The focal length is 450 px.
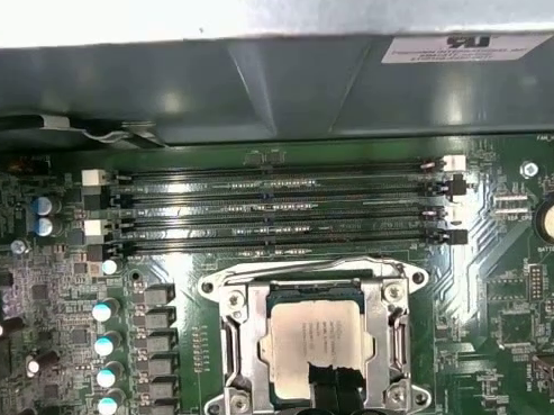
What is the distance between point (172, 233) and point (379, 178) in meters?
0.095

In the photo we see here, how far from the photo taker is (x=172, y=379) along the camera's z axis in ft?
0.660

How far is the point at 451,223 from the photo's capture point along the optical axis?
184 mm

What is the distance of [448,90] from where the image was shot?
12.1cm

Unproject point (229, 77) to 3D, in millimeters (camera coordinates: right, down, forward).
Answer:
(-12, -33, 114)

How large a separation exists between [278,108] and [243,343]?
10.7 centimetres

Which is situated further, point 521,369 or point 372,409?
point 521,369

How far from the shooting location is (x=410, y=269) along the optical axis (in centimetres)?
19.7

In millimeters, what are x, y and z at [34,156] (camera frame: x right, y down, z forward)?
(-108, -22, 205)

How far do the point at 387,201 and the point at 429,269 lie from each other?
37 millimetres

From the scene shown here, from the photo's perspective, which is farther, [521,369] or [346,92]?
[521,369]

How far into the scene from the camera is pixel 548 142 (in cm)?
19.5

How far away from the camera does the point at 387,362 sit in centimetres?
19.3

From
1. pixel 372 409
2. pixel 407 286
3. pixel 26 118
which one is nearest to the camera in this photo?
pixel 372 409

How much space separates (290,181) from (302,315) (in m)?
0.059

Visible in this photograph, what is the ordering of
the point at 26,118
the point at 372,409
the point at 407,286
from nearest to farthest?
the point at 372,409 < the point at 26,118 < the point at 407,286

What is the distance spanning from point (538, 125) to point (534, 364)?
110 millimetres

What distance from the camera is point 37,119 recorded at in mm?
154

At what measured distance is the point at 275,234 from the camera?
199mm

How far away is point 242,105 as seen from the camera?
143 mm

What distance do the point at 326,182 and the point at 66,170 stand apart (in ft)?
0.381

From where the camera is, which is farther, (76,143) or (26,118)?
(76,143)

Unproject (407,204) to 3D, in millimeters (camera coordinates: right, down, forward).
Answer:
(58, -1, 195)
